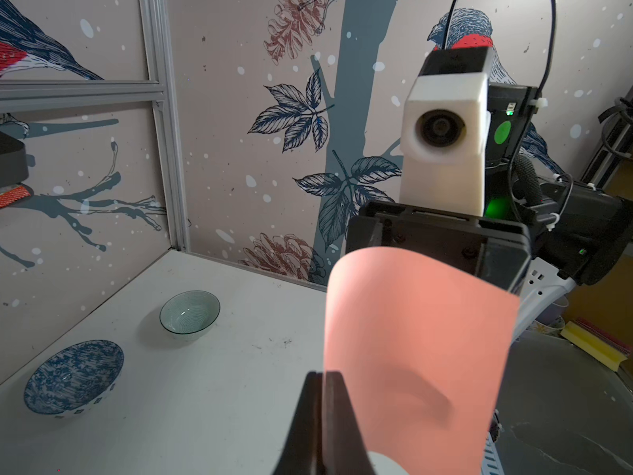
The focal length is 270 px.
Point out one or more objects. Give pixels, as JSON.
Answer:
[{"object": "paper", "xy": [418, 337]}]

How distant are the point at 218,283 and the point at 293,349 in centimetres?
28.0

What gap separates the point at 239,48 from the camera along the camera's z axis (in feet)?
1.972

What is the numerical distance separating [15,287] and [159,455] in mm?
384

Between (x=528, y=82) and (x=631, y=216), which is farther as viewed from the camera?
(x=528, y=82)

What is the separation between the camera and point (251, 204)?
2.561 ft

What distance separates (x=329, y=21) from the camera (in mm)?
544

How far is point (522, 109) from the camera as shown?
0.191 m

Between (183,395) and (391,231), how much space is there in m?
0.508

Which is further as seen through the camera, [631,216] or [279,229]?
[279,229]

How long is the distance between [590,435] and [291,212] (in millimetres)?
808

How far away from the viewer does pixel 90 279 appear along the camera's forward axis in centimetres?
63.5

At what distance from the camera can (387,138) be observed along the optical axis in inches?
24.64

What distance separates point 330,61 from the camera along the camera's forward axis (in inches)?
22.71

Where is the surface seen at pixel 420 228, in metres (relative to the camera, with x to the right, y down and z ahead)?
(0.063, -0.005, 0.159)

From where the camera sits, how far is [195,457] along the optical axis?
42.2 centimetres

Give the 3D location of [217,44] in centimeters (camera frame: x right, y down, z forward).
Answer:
(-22.4, -41.0, 60.7)
